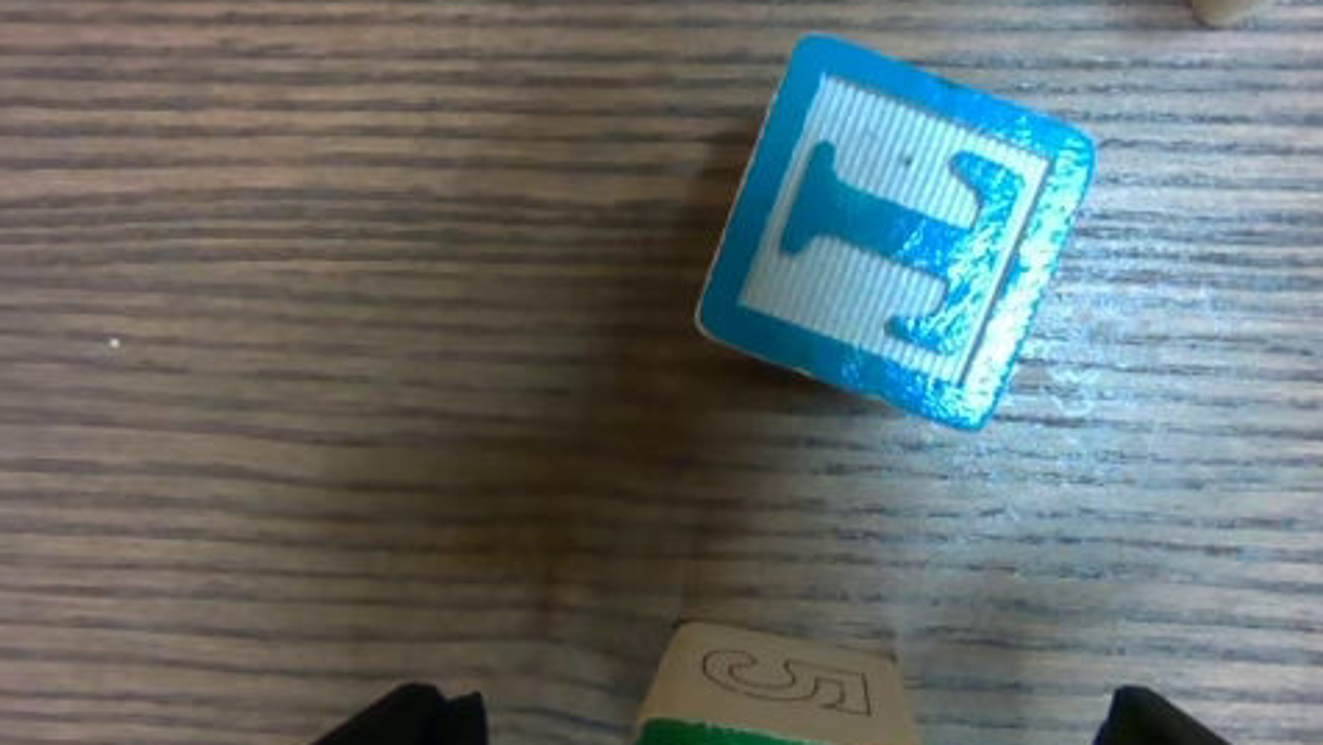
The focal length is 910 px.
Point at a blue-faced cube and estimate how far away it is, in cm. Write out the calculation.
Position in the image: (918, 182)
Edges: (745, 177), (1044, 290)
Span in pixels = sqrt((1044 - 745)^2 + (290 - 177)^2) = 320 px
True span ≈ 3.1 cm
Depth = focal length * true span / span in pixels = 910 * 3.1 / 320 = 8.8 cm
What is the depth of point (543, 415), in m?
0.122
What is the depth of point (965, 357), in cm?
8.7
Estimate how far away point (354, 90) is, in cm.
12.1
